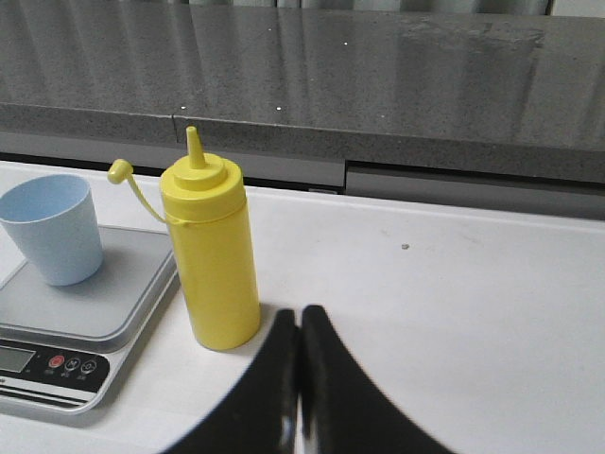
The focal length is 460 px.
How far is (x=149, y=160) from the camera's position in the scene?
0.66 meters

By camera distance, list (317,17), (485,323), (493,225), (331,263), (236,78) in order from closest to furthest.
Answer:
(485,323) < (331,263) < (493,225) < (236,78) < (317,17)

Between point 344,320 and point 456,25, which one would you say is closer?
point 344,320

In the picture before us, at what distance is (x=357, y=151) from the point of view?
0.56 m

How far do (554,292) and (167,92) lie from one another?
1.789 feet

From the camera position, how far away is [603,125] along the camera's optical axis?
552 millimetres

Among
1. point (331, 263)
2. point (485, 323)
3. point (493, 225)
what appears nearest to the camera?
point (485, 323)

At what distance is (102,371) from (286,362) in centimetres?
34.3

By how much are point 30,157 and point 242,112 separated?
353mm

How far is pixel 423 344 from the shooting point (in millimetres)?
415

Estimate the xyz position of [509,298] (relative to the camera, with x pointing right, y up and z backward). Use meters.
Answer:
(0.205, -0.081, -0.458)

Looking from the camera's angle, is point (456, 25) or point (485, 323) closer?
point (485, 323)

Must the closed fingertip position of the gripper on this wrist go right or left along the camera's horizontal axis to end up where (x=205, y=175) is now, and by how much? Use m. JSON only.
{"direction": "left", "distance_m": 0.069}

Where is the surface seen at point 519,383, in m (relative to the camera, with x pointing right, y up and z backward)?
(0.178, -0.136, -0.381)

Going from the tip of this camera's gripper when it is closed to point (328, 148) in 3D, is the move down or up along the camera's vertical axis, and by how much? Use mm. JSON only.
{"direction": "up", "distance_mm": 114}

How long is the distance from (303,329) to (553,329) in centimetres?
40.5

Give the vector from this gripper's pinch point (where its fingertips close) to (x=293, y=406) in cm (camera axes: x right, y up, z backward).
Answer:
(-0.4, 0.2, 4.2)

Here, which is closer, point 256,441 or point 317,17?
point 256,441

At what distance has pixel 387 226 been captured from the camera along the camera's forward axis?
1.831ft

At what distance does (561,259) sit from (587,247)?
4.2cm

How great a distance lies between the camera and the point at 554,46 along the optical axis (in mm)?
800

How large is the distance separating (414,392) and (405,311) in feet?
0.28

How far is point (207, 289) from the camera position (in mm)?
372

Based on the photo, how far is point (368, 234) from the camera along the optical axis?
0.55 meters

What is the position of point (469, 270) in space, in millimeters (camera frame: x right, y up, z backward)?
(179, -57, -493)

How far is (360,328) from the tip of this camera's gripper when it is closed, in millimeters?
327

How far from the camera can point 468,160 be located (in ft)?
1.77
